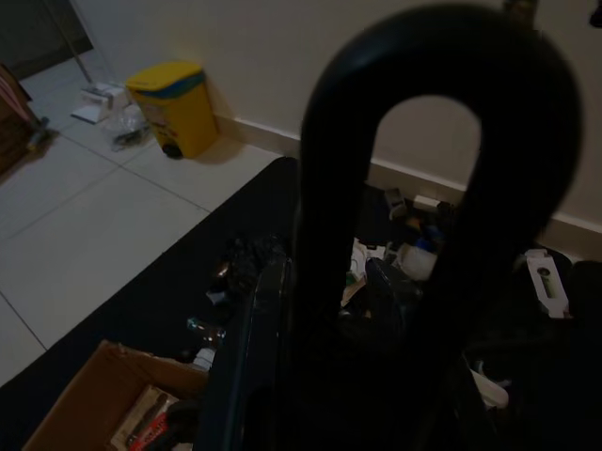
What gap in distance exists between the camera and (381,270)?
0.346 feet

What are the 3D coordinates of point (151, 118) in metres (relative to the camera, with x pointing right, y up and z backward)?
(-0.511, 0.370, -1.260)

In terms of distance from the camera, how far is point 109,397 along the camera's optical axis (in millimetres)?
591

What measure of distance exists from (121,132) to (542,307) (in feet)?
4.67

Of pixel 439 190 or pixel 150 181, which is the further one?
pixel 150 181

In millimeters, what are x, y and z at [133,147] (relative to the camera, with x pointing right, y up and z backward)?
(-639, 302, -1402)

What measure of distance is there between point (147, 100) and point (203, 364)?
90.7 centimetres

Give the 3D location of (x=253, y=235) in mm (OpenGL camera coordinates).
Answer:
(-123, -18, -935)

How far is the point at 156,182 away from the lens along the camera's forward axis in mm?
1236

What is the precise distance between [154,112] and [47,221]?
480 mm

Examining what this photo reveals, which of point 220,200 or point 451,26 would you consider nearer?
point 451,26

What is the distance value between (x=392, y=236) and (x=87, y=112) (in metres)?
1.46

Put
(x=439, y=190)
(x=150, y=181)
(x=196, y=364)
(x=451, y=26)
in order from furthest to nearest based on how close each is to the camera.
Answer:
(x=150, y=181), (x=439, y=190), (x=196, y=364), (x=451, y=26)

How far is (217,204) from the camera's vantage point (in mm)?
1124

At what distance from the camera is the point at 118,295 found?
0.83 m

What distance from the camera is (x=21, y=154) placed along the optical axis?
1415 millimetres

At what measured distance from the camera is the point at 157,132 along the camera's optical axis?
1.30 meters

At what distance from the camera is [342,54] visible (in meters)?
0.05

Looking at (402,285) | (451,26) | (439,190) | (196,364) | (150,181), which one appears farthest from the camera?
(150,181)

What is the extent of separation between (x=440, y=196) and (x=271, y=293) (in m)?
1.02

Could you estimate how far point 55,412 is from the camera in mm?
515

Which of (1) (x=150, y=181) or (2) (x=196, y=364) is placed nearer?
(2) (x=196, y=364)

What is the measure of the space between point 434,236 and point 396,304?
71.4 cm
